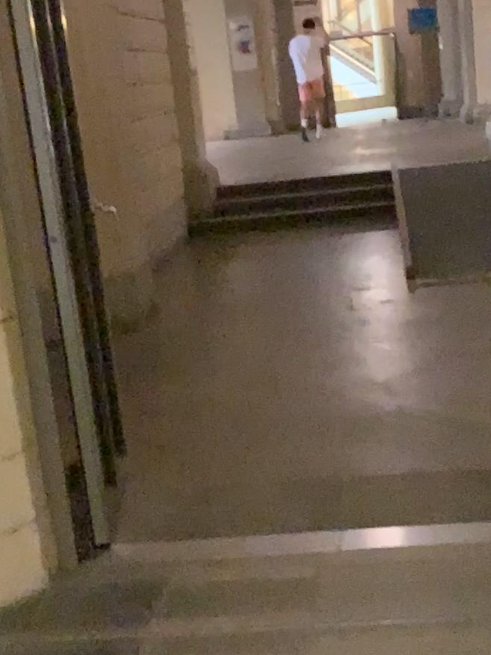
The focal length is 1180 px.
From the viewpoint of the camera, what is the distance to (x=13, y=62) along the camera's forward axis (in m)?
3.52

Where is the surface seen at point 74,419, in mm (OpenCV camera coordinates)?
(-541, 291, 3747)

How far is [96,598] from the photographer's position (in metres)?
3.51

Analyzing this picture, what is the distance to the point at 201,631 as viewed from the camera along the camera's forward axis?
126 inches

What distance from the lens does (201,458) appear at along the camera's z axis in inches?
181

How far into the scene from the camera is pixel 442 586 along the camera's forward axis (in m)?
3.32

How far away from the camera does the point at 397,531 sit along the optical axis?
3.77 m

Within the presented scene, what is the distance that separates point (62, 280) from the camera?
3.70m

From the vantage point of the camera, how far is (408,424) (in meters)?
4.72

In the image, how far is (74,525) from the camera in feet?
12.4
